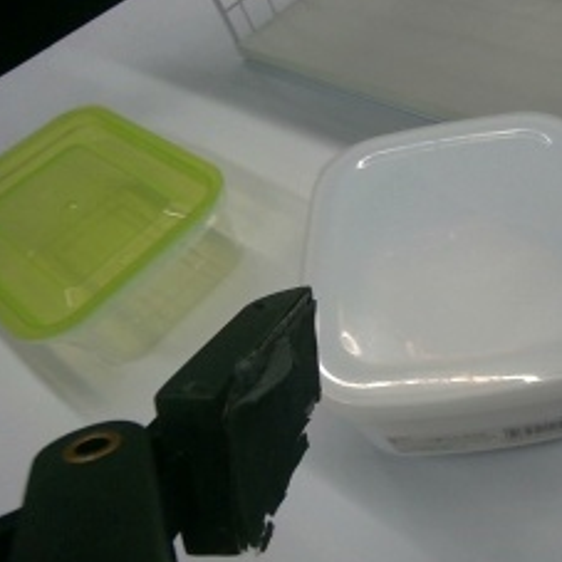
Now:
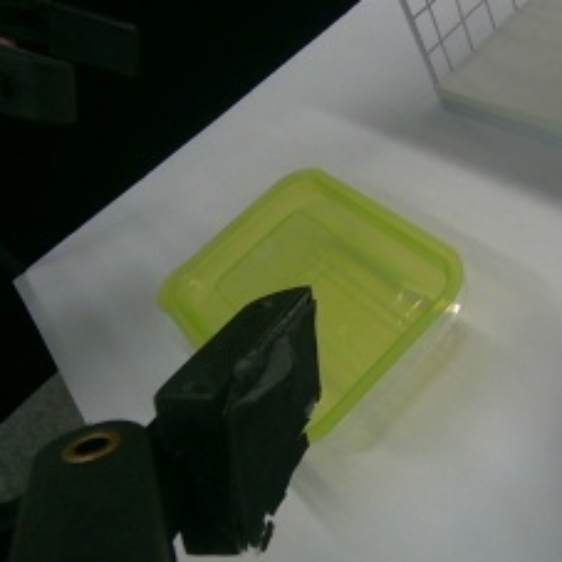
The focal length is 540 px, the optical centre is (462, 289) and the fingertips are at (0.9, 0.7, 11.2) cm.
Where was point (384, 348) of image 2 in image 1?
[138, 252]
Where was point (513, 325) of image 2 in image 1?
[286, 245]
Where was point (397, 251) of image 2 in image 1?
[166, 174]
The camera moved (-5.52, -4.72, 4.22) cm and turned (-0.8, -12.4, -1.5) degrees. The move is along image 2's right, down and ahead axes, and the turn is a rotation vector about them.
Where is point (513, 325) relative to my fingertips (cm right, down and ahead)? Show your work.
In image 1: (286, 245)
Lens distortion: small
Without the rotation = (286, 245) rotated by (0.8, 12.4, 1.5) degrees = (410, 237)
Disparity in x = 410 - 513 = -103 px
Pixels from centre = 410 - 462 = -52 px
Depth = (focal length × move right - pixels from centre × move ahead) / disparity = (540 × (-5.52) - (-52) × 4.22) / (-103) = (-2980.8 - (-219.44)) / (-103) = -2761.36 / (-103) = 26.8 cm
Right of the camera = (x - centre x) × depth / focal length = (513 - 462) × 26.8 / 540 = 2.5 cm
Down from the camera = (y - centre y) × depth / focal length = (325 - 289) × 26.8 / 540 = 1.8 cm
Offset = (right, down, depth) - fingertips = (2.5, 1.8, 26.8) - (0.9, 0.7, 11.2) = (1.6, 1.1, 15.6) cm
Would the fingertips close on that exact spot? no
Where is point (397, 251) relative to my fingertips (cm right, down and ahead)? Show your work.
In image 1: (166, 174)
Lens distortion: small
Without the rotation = (166, 174) rotated by (0.8, 12.4, 1.5) degrees = (306, 171)
Disparity in x = 306 - 397 = -91 px
Pixels from centre = 306 - 462 = -156 px
Depth = (focal length × move right - pixels from centre × move ahead) / disparity = (540 × (-5.52) - (-156) × 4.22) / (-91) = (-2980.8 - (-658.32)) / (-91) = -2322.48 / (-91) = 25.5 cm
Right of the camera = (x - centre x) × depth / focal length = (397 - 462) × 25.5 / 540 = -3.1 cm
Down from the camera = (y - centre y) × depth / focal length = (251 - 289) × 25.5 / 540 = -1.8 cm
Offset = (right, down, depth) - fingertips = (-3.1, -1.8, 25.5) - (0.9, 0.7, 11.2) = (-4.0, -2.5, 14.3) cm
Would the fingertips close on that exact spot? no
